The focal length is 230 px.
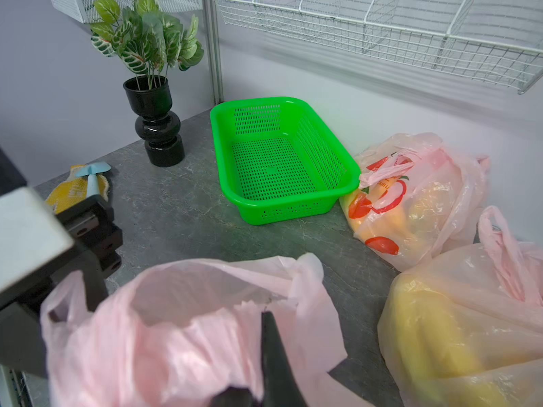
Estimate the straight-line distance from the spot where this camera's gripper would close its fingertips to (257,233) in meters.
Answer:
0.360

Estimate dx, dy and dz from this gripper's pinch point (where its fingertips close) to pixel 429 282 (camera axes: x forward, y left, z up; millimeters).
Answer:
(217, -209, -46)

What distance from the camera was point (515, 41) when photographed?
0.366m

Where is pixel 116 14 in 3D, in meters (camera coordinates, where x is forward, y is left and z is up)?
(0.381, 0.279, 0.318)

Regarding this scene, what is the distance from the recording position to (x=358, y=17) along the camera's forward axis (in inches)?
18.71

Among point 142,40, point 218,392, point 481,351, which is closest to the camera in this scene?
point 218,392

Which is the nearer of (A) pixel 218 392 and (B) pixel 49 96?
(A) pixel 218 392

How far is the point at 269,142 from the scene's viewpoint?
2.175 feet

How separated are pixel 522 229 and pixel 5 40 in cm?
105.3

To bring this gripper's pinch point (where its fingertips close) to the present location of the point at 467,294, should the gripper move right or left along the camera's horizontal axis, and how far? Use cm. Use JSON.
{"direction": "right", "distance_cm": 23.6}

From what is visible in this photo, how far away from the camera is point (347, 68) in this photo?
0.544m

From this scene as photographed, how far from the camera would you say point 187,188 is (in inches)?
20.61

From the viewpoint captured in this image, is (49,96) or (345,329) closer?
(345,329)

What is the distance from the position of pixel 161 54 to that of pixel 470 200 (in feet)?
1.915

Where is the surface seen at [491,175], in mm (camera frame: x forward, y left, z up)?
(476, -427, 51)

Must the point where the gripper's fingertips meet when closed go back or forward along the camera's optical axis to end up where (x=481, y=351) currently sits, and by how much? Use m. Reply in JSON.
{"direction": "forward", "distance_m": 0.155}

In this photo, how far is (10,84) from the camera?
16.18 inches

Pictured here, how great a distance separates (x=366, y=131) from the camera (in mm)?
585

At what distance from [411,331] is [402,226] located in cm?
14.9

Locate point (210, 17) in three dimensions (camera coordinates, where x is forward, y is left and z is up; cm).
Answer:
(67.7, 19.0, 53.5)

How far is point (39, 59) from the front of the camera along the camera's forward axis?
428 mm

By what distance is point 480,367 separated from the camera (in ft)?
0.803

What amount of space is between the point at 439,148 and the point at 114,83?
72.8cm

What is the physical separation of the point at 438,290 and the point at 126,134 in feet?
2.496

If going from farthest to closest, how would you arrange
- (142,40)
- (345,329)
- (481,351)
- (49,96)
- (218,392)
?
(49,96) > (142,40) > (345,329) > (481,351) > (218,392)

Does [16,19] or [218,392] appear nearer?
[218,392]

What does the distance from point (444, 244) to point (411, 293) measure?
105 millimetres
